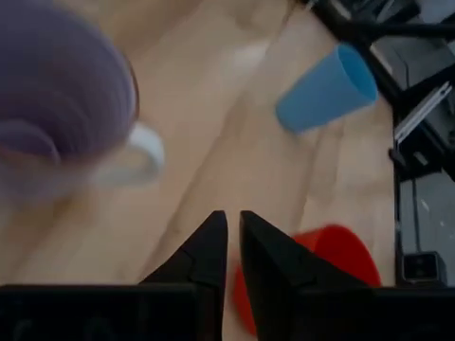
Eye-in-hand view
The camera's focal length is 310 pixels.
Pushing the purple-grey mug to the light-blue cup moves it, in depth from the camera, farther
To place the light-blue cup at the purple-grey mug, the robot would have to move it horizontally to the left in the image.
